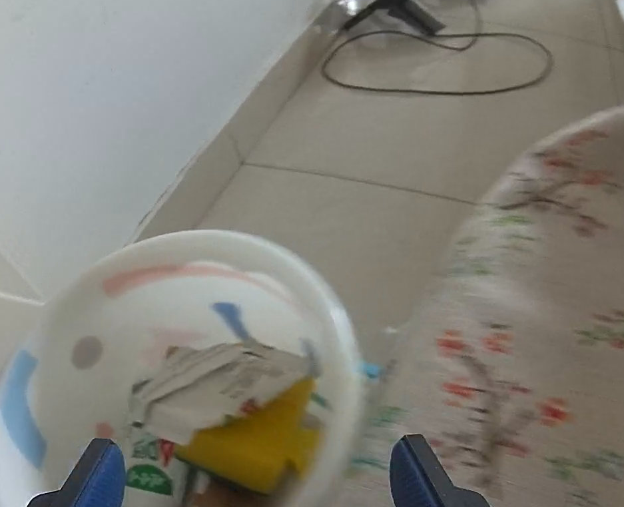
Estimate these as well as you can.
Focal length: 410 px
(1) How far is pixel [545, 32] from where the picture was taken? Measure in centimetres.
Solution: 109.3cm.
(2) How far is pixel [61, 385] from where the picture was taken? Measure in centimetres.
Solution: 21.2cm.
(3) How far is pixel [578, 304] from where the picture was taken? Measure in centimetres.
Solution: 15.0cm.
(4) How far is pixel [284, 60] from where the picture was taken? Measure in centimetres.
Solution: 86.5cm.
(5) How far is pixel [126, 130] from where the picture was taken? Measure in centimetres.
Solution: 51.7cm.
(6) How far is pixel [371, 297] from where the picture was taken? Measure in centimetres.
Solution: 57.2cm.
